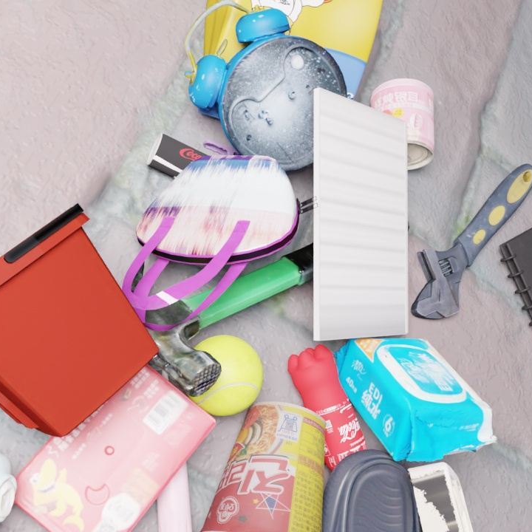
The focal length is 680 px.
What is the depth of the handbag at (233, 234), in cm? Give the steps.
Edge pixels: (124, 294), (282, 169)
True size ≈ 15.7 cm
Size in pixels = √((282 − 124)² + (294 − 169)²) = 201 px
Depth = focal length × true size / size in pixels = 680 × 15.7 / 201 = 53.1 cm
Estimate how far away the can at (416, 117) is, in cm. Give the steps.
Edge pixels: (384, 82), (431, 161)
True size ≈ 9.8 cm
Size in pixels = √((431 − 384)² + (161 − 82)²) = 92 px
Depth = focal length × true size / size in pixels = 680 × 9.8 / 92 = 72.4 cm
